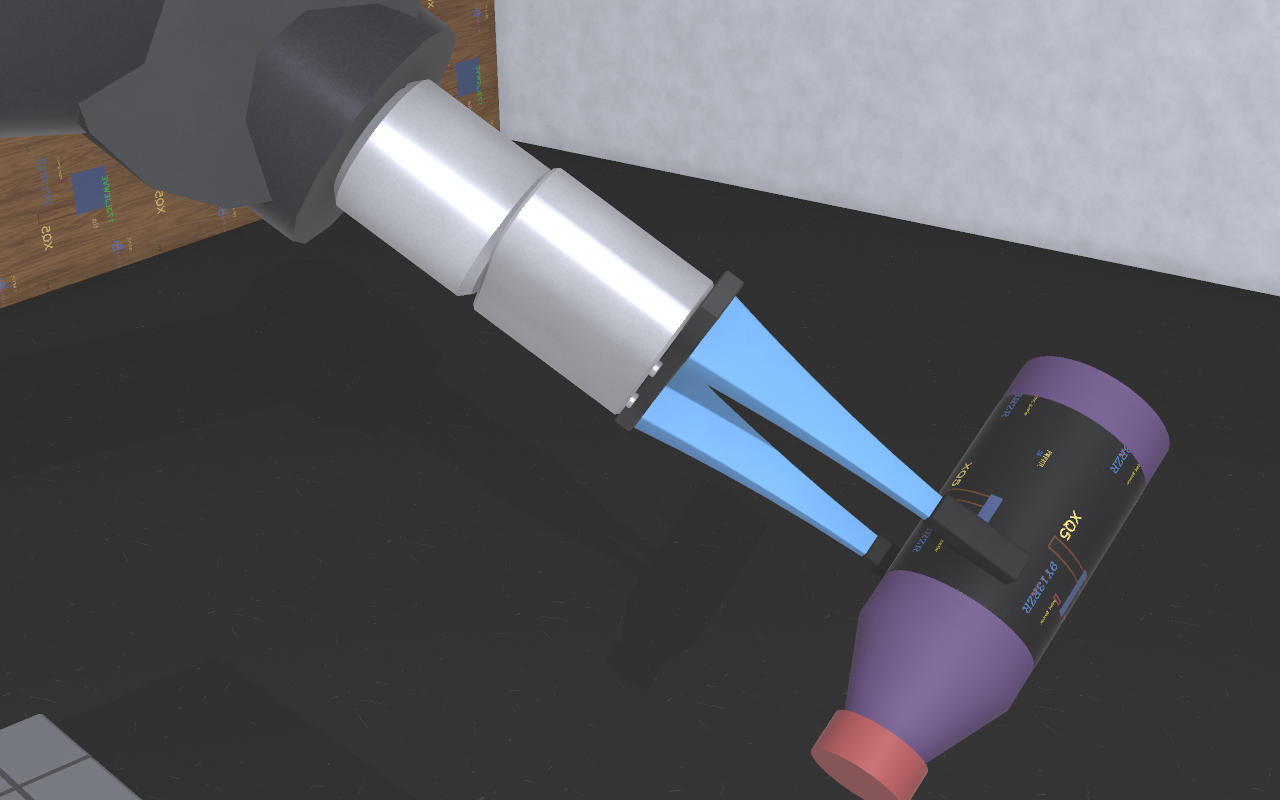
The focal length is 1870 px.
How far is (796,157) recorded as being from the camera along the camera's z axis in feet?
12.261

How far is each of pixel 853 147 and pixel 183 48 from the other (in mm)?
3228

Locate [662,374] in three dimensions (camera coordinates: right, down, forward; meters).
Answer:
(0.006, -0.007, 0.536)

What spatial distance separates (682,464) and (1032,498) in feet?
6.944

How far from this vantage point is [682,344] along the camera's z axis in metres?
0.509

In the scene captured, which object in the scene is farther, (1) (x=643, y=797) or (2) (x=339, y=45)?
(1) (x=643, y=797)

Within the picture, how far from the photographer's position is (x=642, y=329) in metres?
0.504

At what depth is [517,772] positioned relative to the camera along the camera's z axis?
1.961 metres

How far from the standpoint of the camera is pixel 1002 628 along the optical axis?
1.681 ft

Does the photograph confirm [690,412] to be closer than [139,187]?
Yes

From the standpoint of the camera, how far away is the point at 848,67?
359.4cm

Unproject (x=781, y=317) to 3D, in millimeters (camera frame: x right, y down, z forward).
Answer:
(239, -139, 3160)

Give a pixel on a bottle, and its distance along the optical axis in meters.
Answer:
(960, 616), 0.511 meters

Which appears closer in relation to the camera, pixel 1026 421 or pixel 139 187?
pixel 1026 421

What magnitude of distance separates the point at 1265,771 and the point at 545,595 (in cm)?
85.8

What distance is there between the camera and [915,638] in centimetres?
51.1

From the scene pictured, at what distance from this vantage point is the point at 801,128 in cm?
370.7

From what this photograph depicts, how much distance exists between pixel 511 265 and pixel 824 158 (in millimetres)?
3241
